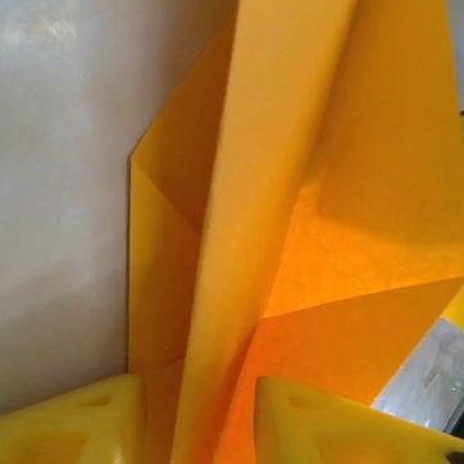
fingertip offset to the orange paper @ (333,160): 2.5 centimetres to the right / 3.9 centimetres up / 2.2 centimetres forward
